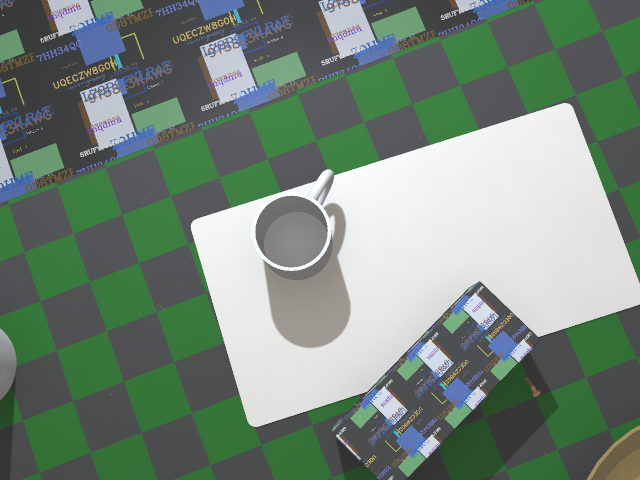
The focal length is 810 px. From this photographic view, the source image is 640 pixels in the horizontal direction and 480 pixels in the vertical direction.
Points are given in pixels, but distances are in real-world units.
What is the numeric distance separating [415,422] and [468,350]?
7.7 centimetres

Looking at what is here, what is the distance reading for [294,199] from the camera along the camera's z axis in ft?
2.40

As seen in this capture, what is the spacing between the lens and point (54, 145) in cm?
149.5

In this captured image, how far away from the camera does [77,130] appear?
1.50 meters

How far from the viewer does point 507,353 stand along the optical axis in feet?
2.30

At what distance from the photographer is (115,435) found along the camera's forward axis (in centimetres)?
77.2

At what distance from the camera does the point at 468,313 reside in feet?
2.32

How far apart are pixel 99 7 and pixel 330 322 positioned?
3.313ft

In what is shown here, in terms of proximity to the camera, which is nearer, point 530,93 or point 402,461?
point 402,461

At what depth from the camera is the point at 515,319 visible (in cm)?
70.6

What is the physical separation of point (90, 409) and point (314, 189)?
0.30m

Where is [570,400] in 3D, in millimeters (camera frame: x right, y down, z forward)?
(236, 151, 763)

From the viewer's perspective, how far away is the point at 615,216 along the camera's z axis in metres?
0.79

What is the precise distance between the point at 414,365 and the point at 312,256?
15.3 centimetres

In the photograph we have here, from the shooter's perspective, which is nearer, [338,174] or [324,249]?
[324,249]

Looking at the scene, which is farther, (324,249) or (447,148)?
(447,148)

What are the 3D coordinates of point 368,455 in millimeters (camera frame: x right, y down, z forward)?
(41, 184, 693)
